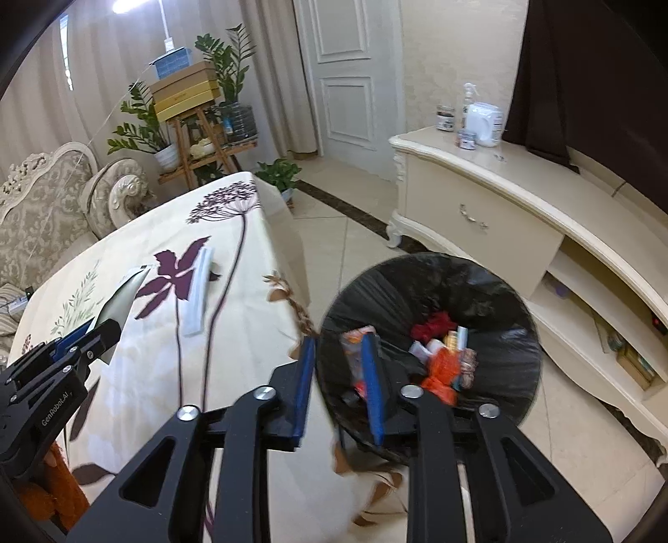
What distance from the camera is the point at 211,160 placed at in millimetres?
1063

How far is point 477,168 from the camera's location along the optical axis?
1.958ft

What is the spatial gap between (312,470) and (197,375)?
10.7 centimetres

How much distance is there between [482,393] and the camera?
0.257 meters

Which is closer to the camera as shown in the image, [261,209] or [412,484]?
[412,484]

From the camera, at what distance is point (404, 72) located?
40.38 inches

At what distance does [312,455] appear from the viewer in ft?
0.401

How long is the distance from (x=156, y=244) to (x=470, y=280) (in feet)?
1.457

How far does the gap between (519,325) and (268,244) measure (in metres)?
0.321

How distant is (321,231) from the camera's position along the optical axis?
1.312 meters

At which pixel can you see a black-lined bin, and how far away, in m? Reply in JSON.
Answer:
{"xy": [479, 292], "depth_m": 0.313}

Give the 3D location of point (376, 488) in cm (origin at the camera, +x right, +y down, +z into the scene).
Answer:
(2.7, 13.9, 12.9)

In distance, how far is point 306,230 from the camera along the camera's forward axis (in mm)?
1332

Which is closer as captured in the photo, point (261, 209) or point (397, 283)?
point (261, 209)

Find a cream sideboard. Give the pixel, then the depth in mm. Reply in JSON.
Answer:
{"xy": [501, 200], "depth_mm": 593}

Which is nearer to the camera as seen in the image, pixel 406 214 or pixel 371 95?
pixel 406 214

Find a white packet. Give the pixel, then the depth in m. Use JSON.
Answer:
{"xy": [199, 287], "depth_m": 0.214}

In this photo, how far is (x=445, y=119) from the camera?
2.629ft

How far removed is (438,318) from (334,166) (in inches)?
70.64

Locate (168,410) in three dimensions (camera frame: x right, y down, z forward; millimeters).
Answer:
(-127, 98, 144)
